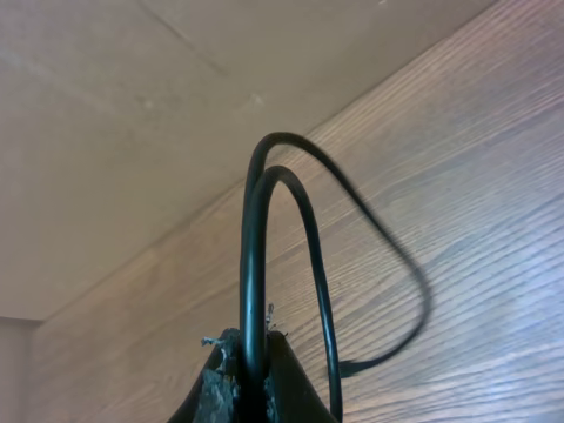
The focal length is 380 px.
Of the two, the spot at (x=482, y=340) and the spot at (x=317, y=135), which is closest to the camera?

spot at (x=482, y=340)

From this vantage point, how far off is the spot at (x=94, y=320), in cm? No need to be exact. Just the number.

80

Figure out whether the spot at (x=181, y=257) or the spot at (x=357, y=82) is nearer the camera.

spot at (x=357, y=82)

Distance from the spot at (x=206, y=194) to the spot at (x=317, y=135), in cm? No need to be exact. Just the number.

22

For this image, determine the depth of the spot at (x=206, y=194). [cm] No need to be exact. Just the number.

66

